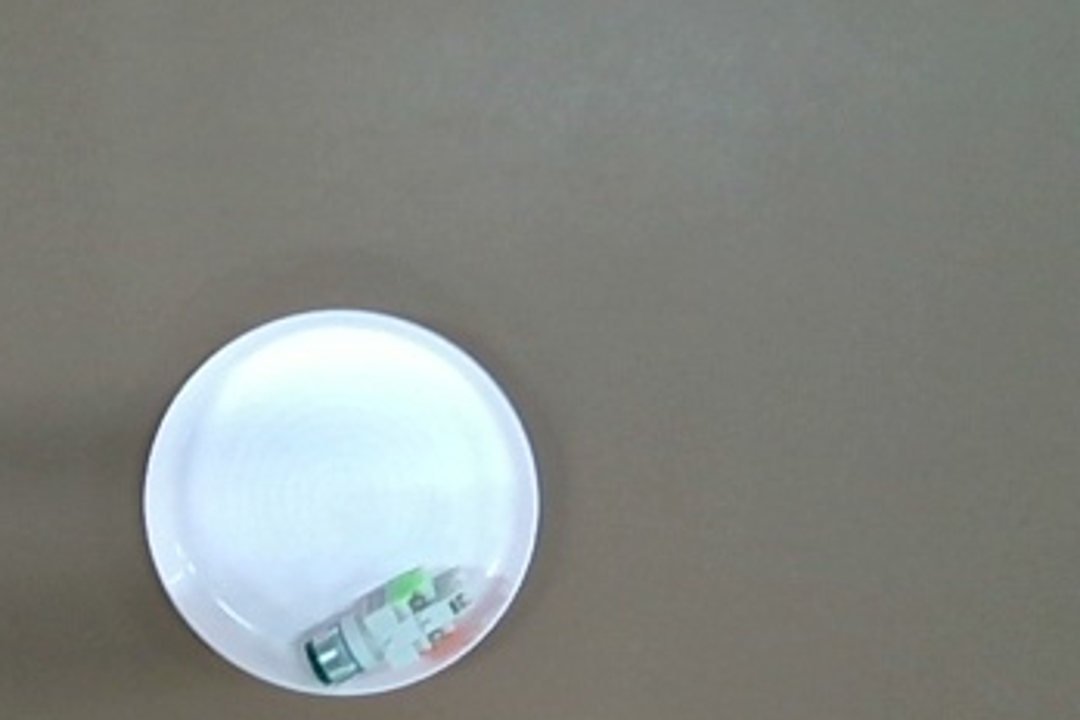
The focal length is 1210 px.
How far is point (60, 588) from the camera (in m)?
0.59
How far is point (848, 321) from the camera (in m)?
0.56
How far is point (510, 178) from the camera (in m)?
0.55
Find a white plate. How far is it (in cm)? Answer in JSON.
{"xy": [339, 454], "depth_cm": 57.5}
